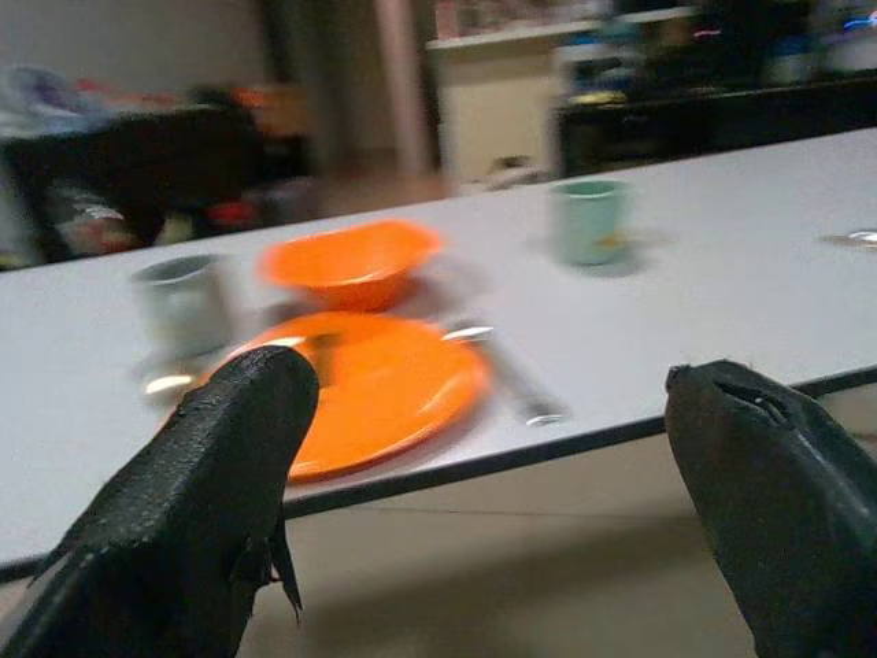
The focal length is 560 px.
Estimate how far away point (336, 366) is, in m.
0.46
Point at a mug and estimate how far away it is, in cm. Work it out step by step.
Position in the image: (181, 294)
Opposite edges: (145, 317), (223, 297)
Size in pixels = sqrt((223 - 145)**2 + (317 - 297)**2) = 81 px
Actual size ~ 6.8 cm
Distance from the camera = focal length * actual size / size in pixels = 560 * 6.8 / 81 = 47.0 cm
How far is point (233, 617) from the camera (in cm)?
6.6
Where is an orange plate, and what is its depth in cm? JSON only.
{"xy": [403, 383], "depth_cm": 42.2}
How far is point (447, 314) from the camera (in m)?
0.53
